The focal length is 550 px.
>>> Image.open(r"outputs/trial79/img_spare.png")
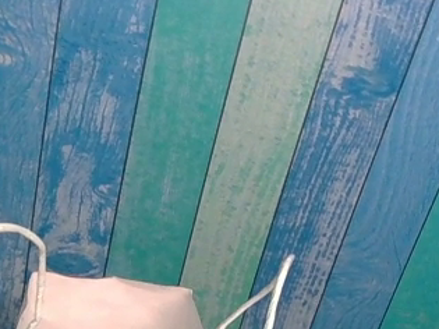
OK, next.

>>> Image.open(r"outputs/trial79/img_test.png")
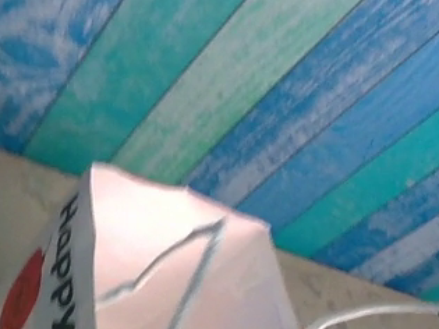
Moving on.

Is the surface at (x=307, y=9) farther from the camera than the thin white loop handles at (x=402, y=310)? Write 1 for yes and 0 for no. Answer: 0
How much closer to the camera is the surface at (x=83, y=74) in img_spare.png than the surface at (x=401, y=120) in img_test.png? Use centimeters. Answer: 9.2 cm.
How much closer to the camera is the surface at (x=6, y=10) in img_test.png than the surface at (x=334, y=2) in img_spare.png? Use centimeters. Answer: 13.2 cm.
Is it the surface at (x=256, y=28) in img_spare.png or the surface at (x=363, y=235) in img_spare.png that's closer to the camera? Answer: The surface at (x=256, y=28) in img_spare.png.
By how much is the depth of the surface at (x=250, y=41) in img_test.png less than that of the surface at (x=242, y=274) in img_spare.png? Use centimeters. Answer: 14.4 cm.
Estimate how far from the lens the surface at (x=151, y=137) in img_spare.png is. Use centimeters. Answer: 61.1 cm.
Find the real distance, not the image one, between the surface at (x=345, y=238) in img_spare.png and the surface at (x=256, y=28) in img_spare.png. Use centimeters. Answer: 28.2 cm.
